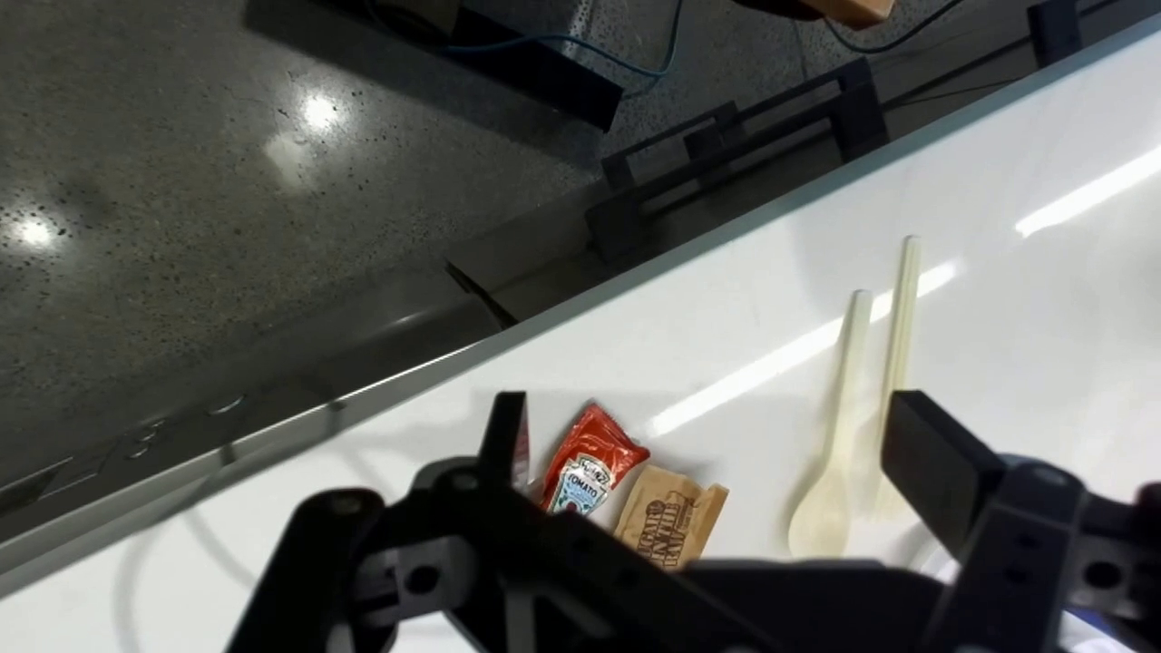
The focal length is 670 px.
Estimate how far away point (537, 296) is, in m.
0.377
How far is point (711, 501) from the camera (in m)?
0.331
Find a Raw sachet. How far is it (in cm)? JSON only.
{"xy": [670, 521], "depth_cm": 33.0}
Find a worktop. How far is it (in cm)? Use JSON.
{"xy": [707, 336], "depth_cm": 32.6}
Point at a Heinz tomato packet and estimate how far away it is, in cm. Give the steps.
Location: (592, 462)
Edges: (560, 444), (611, 493)
Apparent span = sqrt((611 - 560)**2 + (493 - 444)**2) = 71 px
Actual span ~ 3.5 cm
Depth = focal length * actual span / apparent span = 670 * 3.5 / 71 = 33.0 cm
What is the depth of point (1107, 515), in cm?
11.2
